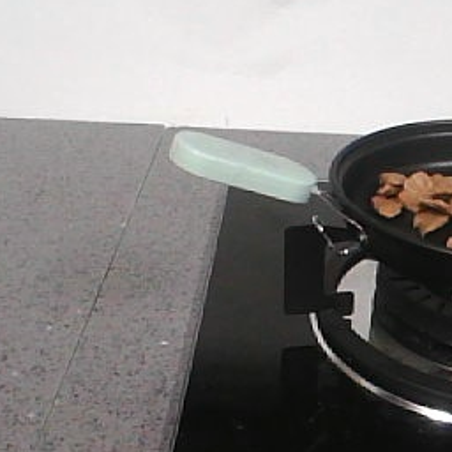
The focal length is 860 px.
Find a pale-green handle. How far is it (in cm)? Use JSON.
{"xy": [221, 159], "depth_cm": 35.5}
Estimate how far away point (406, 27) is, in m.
0.650
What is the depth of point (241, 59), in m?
0.667
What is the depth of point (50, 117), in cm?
69.7
